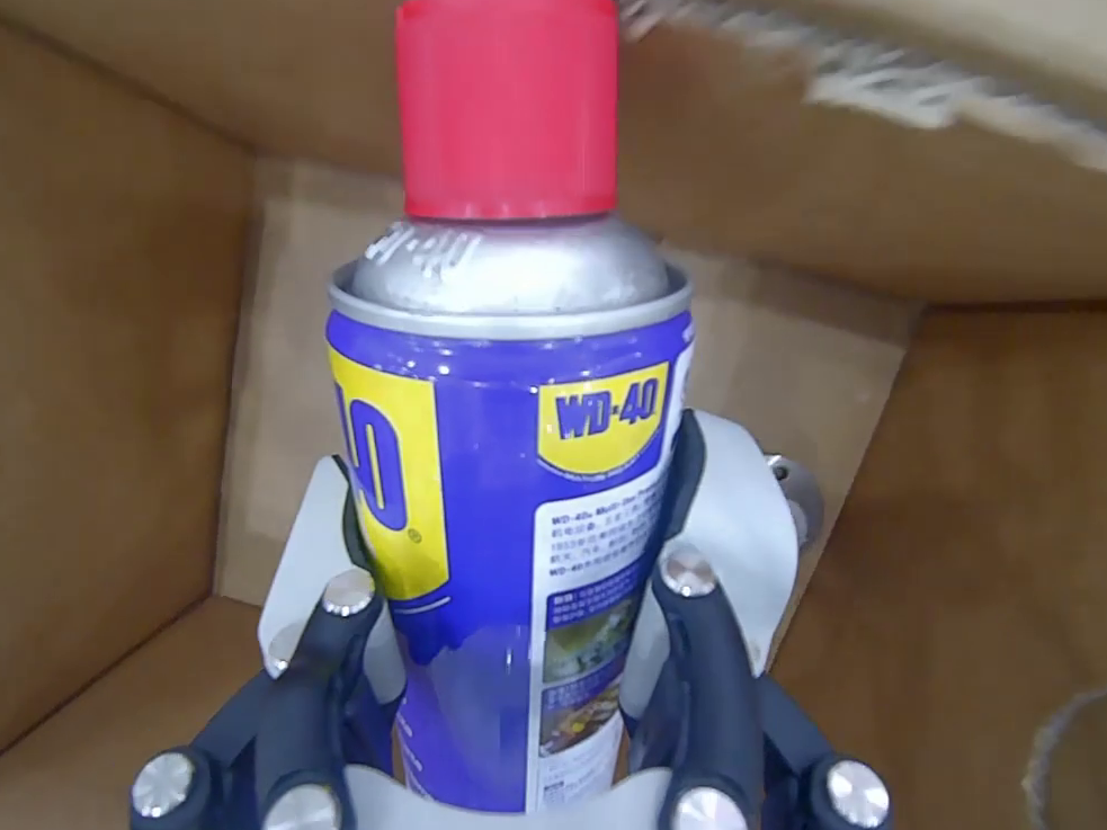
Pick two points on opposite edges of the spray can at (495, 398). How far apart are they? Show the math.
Physical span ≈ 5.6 cm
Edge pixels: (343, 422), (686, 370)
Span in pixels = √((686 - 343)² + (422 - 370)²) = 347 px
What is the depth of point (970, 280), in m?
0.157
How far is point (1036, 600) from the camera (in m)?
0.135
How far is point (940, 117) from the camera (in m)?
0.082
